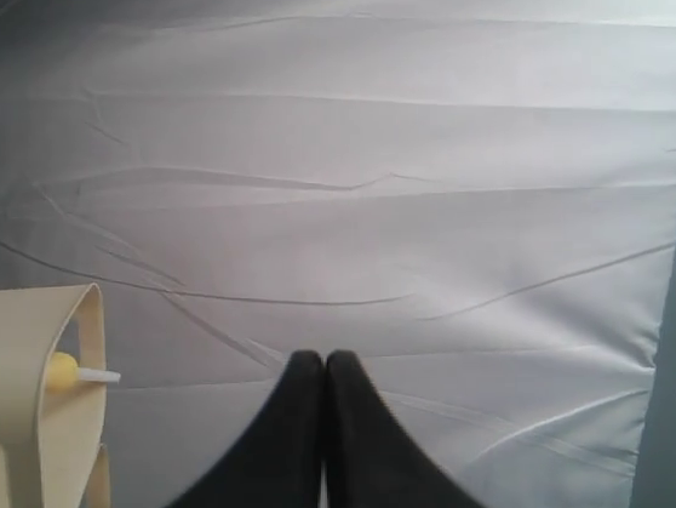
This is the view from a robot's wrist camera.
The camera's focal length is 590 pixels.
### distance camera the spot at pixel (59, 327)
19.6 in

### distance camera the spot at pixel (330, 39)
30.8 in

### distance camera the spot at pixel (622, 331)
37.4 in

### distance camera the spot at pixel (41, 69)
29.8 in

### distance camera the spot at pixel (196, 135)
30.9 in

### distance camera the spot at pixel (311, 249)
32.9 in

